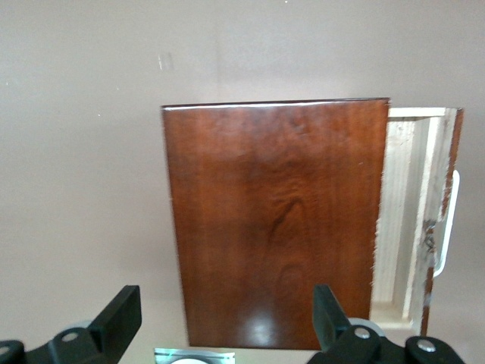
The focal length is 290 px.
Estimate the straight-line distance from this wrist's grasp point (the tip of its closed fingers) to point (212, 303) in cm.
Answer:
26.3

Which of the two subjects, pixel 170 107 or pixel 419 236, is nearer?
pixel 170 107

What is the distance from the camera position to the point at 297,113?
0.33m

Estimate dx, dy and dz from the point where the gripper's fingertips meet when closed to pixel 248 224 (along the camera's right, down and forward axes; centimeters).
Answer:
(1.4, -1.4, 20.4)

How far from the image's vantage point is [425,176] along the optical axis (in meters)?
0.38

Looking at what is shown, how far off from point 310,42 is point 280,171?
27.7 centimetres

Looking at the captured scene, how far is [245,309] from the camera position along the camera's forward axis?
15.87 inches

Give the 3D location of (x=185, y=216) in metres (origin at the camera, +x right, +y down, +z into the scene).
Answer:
(-0.075, 0.039, 0.372)

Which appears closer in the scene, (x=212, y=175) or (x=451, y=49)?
(x=212, y=175)

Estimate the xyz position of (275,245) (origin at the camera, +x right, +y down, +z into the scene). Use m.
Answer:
(0.039, 0.077, 0.374)

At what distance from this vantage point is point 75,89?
549mm

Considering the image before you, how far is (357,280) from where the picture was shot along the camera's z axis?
0.38 m

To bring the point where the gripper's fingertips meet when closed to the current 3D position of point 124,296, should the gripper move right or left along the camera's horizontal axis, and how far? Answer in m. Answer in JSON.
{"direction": "left", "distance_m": 0.046}

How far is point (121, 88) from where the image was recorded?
0.54 m

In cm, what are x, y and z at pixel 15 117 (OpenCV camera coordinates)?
(-45.3, -13.4, 57.3)

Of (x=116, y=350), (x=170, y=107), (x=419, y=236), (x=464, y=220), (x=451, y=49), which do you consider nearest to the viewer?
(x=116, y=350)

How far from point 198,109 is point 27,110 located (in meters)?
0.44

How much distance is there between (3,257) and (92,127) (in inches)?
15.41

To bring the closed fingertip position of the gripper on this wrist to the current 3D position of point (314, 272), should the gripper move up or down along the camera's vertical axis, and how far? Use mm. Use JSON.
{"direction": "down", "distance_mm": 51}

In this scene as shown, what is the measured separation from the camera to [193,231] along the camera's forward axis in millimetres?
377

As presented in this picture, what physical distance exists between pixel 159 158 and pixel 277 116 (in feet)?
1.04

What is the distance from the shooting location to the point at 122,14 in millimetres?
505

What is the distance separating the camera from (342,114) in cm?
32.4

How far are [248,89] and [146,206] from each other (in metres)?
0.31

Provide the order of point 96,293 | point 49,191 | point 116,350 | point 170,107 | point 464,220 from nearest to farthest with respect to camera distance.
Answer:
point 116,350
point 170,107
point 464,220
point 49,191
point 96,293

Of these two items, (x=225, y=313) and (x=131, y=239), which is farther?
(x=131, y=239)

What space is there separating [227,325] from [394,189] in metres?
0.31
